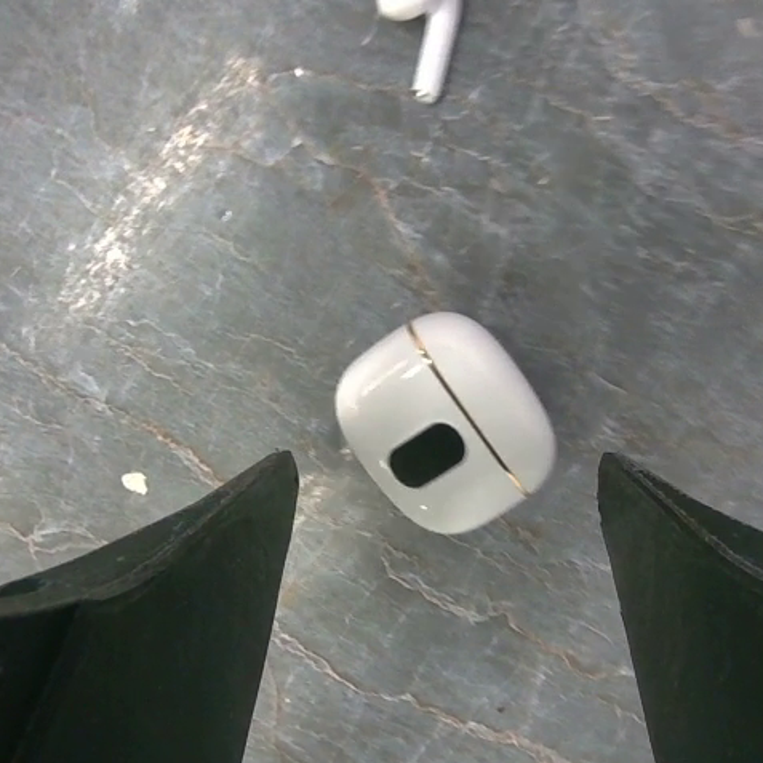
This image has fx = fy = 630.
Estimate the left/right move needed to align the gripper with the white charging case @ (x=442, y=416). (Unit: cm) 0.1 left
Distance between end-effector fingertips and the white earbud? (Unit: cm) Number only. 9.6
